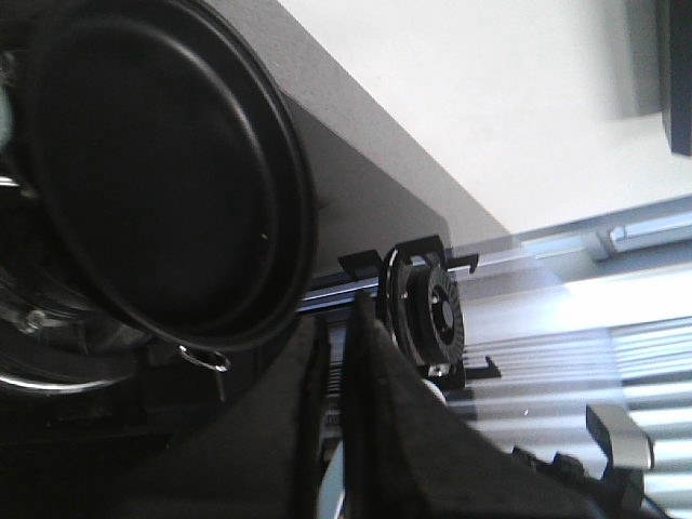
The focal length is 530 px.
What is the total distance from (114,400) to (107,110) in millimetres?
137

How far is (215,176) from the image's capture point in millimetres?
277

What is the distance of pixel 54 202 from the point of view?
0.531ft

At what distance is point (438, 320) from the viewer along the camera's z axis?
60.7cm

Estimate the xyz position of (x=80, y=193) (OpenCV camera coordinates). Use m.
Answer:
(-0.109, -0.017, 0.218)

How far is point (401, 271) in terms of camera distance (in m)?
0.581

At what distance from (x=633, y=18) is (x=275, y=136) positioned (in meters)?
0.451

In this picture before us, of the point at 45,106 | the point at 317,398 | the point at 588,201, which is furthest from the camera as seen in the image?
the point at 588,201

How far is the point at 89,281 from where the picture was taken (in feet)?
0.548

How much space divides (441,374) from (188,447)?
0.554 meters

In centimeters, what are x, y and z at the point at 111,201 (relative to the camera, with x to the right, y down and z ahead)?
(-10.1, -1.5, 23.0)

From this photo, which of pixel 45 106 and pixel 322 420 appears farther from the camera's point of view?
pixel 45 106

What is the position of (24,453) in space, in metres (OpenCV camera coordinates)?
(-0.132, 0.089, 0.218)

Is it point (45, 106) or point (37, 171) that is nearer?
point (37, 171)

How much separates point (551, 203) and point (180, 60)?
3.042 feet

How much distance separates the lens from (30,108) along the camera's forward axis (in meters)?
0.162

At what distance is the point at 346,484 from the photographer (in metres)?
0.095

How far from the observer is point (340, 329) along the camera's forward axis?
0.123 meters

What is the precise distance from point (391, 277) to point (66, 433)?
0.379 meters

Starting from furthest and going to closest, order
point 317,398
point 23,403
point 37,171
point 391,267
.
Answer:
point 391,267
point 23,403
point 37,171
point 317,398

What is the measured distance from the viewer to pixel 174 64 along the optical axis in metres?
0.259

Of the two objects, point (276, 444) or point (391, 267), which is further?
point (391, 267)

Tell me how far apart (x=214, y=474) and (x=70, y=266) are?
0.428 feet
